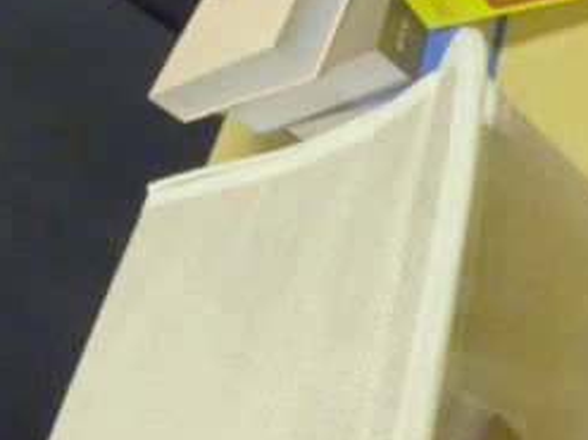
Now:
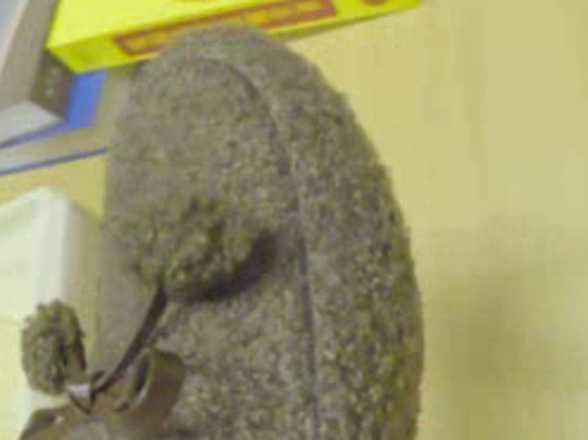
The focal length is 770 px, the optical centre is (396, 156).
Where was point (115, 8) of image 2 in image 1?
out of view
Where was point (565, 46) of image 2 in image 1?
out of view
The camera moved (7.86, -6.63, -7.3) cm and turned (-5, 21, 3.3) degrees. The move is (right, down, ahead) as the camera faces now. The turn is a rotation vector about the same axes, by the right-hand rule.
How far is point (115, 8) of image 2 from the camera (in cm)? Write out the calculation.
In image 1: out of view, so can't triangulate
Estimated depth ≈ 50.8 cm
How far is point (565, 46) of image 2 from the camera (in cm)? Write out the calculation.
In image 1: out of view, so can't triangulate
Estimated depth ≈ 43.2 cm
